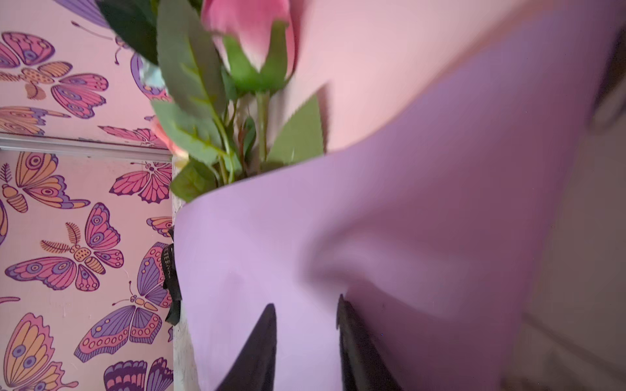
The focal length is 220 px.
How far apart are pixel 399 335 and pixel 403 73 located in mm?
85

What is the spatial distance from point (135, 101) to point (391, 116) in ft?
1.682

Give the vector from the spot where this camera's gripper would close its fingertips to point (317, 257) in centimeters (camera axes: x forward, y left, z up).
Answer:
(1.1, -0.6, 2.0)

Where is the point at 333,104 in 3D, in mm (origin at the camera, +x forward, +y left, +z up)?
(103, -12, 38)

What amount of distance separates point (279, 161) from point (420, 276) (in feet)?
0.282

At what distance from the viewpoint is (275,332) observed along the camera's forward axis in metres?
0.087

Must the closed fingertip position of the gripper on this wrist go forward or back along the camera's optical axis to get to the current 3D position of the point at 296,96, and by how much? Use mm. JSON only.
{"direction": "forward", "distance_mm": 36}

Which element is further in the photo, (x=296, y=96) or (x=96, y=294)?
(x=96, y=294)

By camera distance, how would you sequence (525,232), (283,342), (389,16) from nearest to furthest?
(525,232) < (389,16) < (283,342)

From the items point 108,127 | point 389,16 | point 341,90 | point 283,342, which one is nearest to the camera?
point 389,16

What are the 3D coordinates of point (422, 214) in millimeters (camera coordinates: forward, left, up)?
(72, -38, -8)

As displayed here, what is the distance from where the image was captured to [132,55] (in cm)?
30.7

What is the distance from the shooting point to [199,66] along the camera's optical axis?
0.116 metres

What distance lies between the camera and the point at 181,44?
11.0 centimetres

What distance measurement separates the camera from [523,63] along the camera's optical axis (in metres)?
0.052

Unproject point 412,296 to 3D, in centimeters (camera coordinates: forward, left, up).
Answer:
(7.5, -3.6, -3.4)

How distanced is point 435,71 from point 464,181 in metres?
0.031

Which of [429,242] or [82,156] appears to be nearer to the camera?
[429,242]

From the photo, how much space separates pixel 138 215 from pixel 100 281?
18.0 centimetres

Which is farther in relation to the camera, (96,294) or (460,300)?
(96,294)

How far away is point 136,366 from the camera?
609 mm

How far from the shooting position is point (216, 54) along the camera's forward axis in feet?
0.396

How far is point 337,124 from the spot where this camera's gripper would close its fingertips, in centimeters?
8.0

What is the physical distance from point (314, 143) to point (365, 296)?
67 mm

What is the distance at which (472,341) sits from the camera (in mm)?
61

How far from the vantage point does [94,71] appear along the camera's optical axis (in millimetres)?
335

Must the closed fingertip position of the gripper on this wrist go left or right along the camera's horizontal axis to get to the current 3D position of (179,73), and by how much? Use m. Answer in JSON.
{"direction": "left", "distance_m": 0.064}
